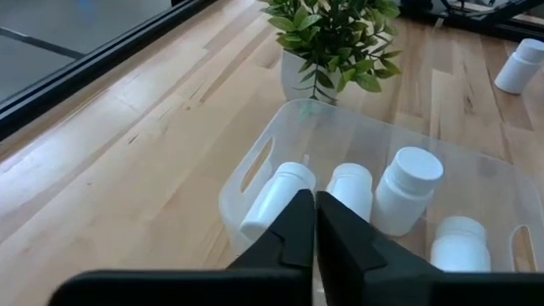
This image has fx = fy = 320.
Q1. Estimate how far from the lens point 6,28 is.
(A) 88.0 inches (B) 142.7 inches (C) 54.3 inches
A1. A

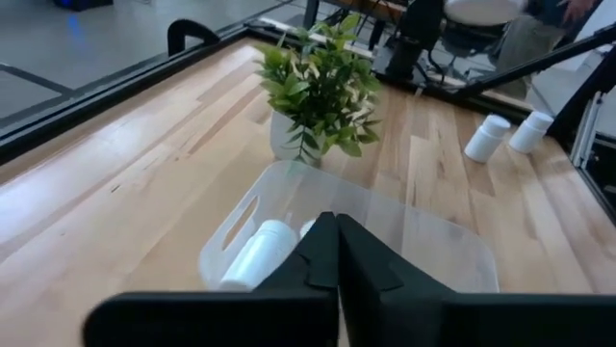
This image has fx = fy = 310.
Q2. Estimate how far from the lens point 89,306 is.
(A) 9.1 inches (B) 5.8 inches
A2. A

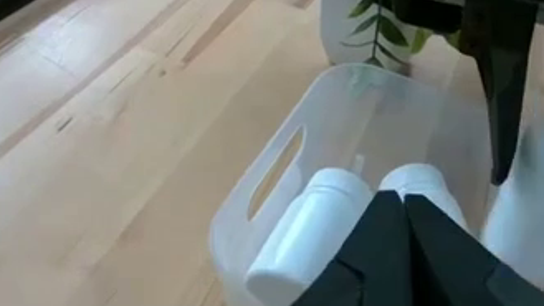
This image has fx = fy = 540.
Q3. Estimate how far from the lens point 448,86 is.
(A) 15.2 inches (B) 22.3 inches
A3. A

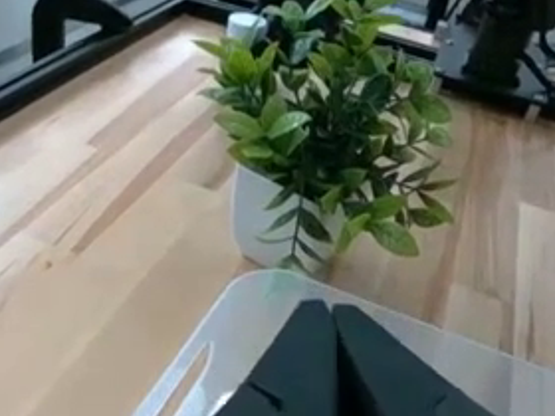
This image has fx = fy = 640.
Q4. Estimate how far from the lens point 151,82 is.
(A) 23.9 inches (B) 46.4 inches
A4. A

